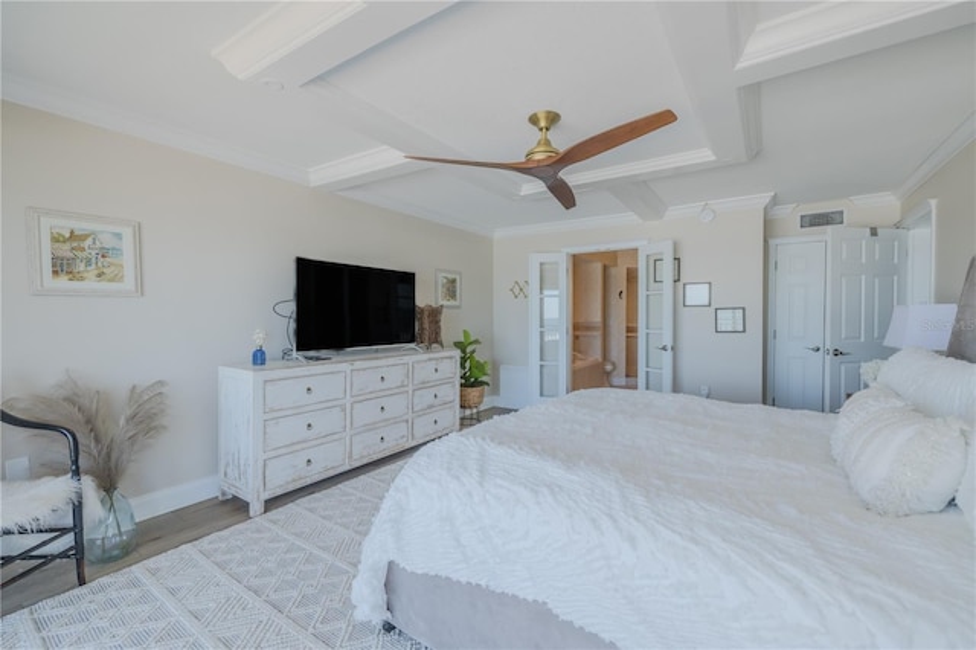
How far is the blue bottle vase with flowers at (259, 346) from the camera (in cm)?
302.1
